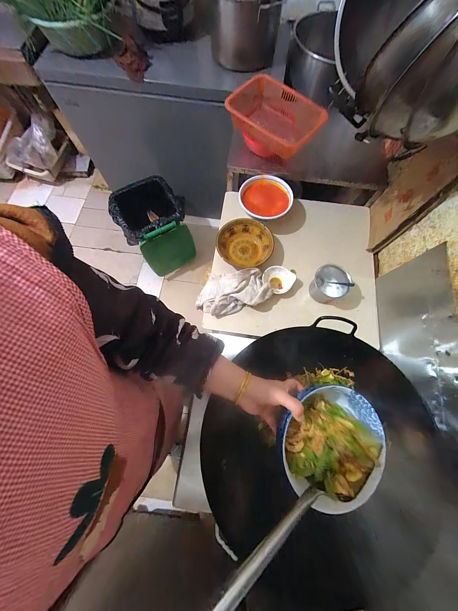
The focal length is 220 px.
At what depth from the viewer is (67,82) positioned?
0.88 metres

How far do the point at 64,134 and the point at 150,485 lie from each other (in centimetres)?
203.4

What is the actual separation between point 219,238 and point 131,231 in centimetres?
55.9

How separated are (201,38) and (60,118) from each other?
3.008 feet

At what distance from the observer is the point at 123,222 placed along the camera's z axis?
1.14 meters

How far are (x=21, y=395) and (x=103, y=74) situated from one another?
121.9 cm

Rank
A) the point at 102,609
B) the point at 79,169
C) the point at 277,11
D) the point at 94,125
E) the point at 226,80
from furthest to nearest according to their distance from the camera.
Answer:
1. the point at 79,169
2. the point at 226,80
3. the point at 94,125
4. the point at 277,11
5. the point at 102,609

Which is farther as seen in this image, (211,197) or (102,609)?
(211,197)

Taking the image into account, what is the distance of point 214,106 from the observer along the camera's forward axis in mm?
895

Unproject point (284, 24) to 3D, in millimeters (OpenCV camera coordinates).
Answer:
(249, -1267, 997)

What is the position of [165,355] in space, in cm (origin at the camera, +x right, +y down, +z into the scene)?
(-10.3, 8.1, 36.0)

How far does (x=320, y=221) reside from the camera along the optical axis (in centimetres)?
85.1

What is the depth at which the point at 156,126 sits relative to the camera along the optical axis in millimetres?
1021

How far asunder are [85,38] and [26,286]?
1.12 m

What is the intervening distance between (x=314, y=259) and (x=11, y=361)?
898 mm

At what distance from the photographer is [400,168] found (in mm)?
685

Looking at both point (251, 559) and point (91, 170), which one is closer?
point (251, 559)

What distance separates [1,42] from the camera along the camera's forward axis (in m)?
0.82

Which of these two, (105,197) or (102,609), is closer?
(102,609)

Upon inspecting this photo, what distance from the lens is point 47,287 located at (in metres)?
0.17

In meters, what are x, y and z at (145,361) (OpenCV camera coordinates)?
(-0.135, 0.090, 0.356)

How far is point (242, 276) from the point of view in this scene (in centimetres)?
73.9

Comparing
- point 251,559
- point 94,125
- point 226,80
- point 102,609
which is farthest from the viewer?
point 226,80
